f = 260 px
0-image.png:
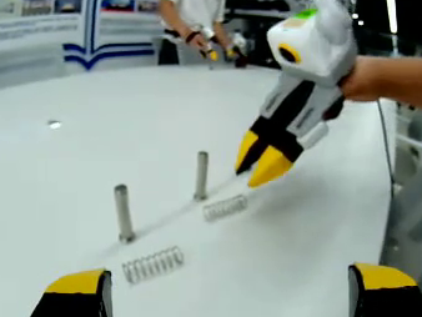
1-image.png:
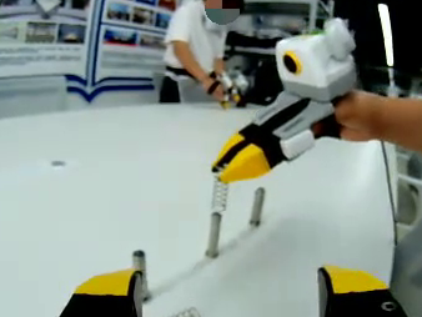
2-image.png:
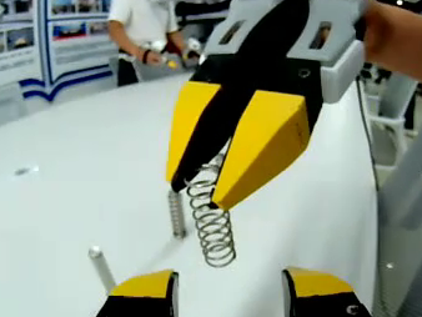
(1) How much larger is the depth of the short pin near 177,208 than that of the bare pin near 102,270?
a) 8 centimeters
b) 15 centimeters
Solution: a
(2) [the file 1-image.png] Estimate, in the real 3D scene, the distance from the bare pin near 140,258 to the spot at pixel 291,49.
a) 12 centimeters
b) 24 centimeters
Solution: b
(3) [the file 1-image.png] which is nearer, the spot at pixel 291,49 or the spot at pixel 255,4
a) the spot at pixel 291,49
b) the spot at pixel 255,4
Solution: a
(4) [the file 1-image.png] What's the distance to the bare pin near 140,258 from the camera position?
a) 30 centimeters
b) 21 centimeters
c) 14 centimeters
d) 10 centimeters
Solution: b
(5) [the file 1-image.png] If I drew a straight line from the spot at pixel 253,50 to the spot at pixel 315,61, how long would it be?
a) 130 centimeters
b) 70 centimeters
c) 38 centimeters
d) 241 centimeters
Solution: d
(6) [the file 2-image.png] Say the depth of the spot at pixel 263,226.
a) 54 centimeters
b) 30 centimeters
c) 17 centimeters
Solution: b
